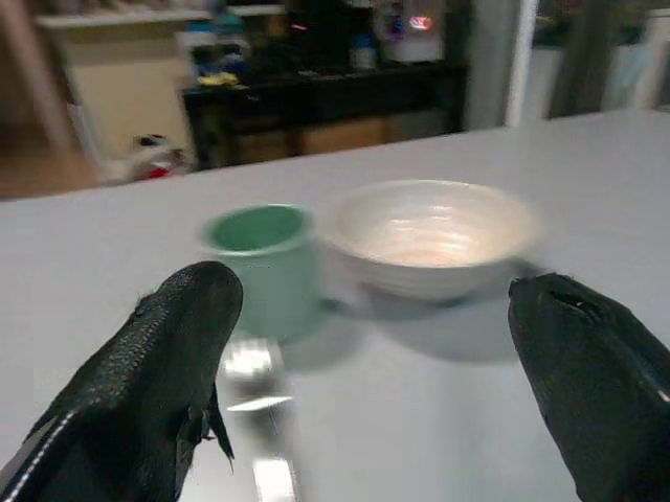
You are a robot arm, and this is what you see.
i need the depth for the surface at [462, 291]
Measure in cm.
31.8 centimeters
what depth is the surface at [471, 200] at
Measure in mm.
390 millimeters
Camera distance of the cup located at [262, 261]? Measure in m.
0.280 meters
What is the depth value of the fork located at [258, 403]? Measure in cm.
26.8 centimeters
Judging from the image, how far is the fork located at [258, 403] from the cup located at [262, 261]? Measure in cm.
8.9 centimeters
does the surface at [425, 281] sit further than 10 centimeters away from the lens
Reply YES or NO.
YES
